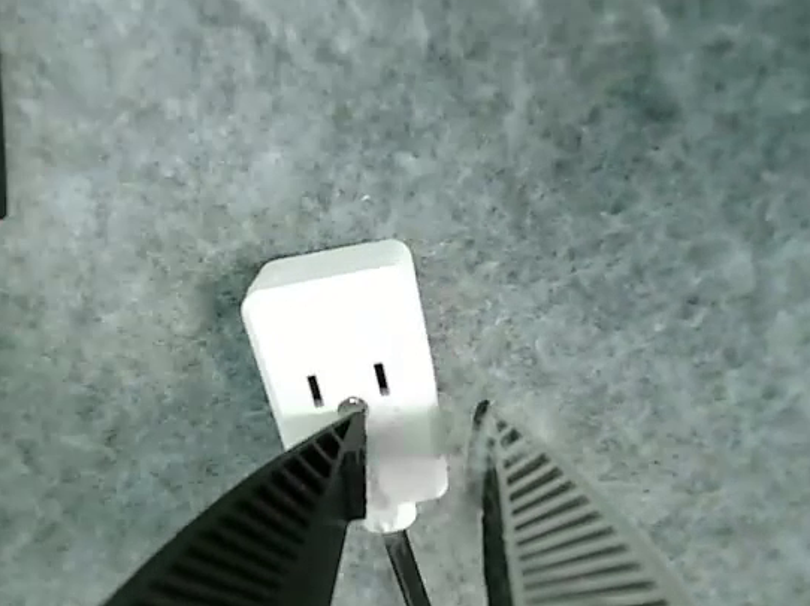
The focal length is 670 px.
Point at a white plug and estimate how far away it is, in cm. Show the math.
Location: (335, 327)
Endpoints: (270, 407), (433, 376)
Size in pixels = √((433 - 270)² + (407 - 376)²) = 166 px
Physical size ≈ 3.1 cm
Depth = focal length · physical size / size in pixels = 670 · 3.1 / 166 = 12.5 cm
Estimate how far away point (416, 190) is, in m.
0.121
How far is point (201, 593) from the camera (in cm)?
8.5
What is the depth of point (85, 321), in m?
0.134
